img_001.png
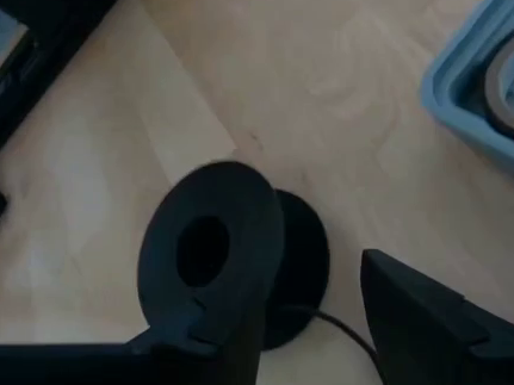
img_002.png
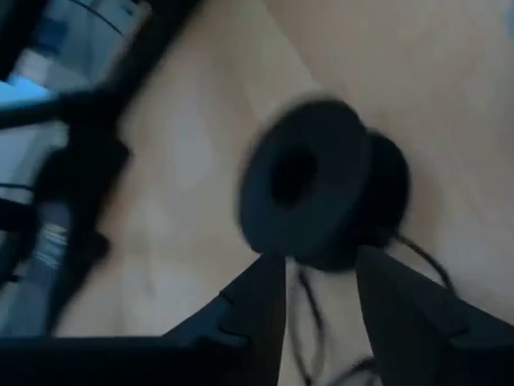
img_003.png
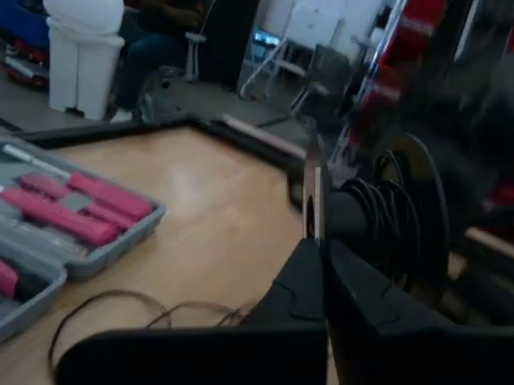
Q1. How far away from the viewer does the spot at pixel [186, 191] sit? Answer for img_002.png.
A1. 27.0 cm.

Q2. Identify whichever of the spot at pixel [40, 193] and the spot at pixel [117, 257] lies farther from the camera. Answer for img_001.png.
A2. The spot at pixel [40, 193].

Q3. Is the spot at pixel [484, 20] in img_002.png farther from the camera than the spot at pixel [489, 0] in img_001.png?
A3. Yes.

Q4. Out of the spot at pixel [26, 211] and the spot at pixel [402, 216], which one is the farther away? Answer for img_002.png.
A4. The spot at pixel [26, 211].

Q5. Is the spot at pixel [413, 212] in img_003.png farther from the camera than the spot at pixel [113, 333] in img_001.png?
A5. No.

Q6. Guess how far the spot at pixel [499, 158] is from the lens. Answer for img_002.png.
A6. 11.7 cm.

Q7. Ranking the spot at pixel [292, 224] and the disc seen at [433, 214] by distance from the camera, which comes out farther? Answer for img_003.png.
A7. The spot at pixel [292, 224].

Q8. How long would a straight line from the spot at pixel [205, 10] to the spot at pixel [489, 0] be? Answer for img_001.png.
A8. 17.7 cm.

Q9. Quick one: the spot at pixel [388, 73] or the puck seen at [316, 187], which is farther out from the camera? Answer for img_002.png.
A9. The spot at pixel [388, 73].

